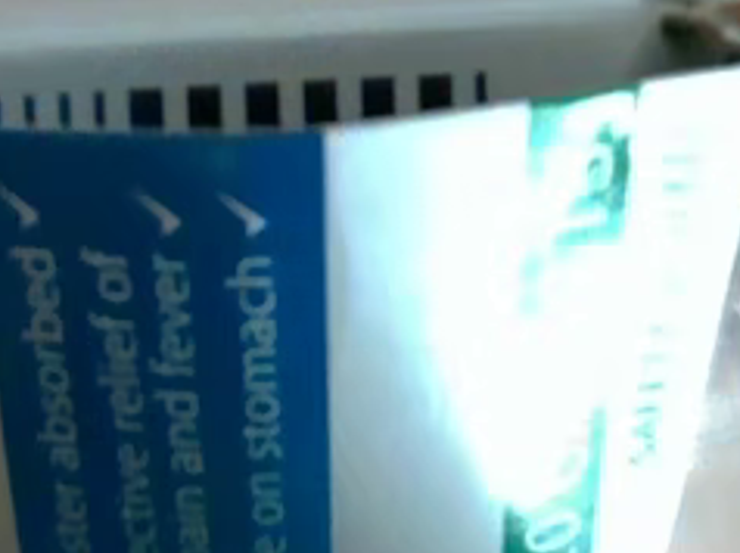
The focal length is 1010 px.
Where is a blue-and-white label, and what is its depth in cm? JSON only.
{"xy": [147, 231], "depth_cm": 4.5}
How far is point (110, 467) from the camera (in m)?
0.051
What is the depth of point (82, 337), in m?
0.048
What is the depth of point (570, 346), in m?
0.051
